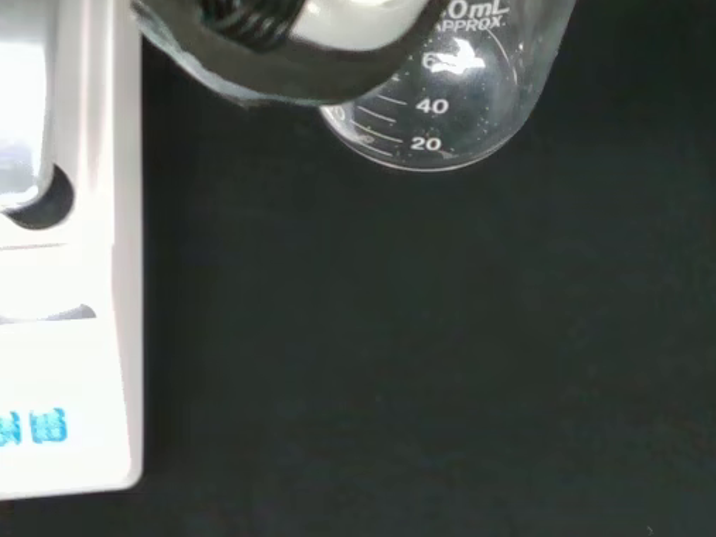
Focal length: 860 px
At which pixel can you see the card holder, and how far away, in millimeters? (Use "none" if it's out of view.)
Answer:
none
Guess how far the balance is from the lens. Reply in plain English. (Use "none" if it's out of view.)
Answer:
Close to 317 millimetres.
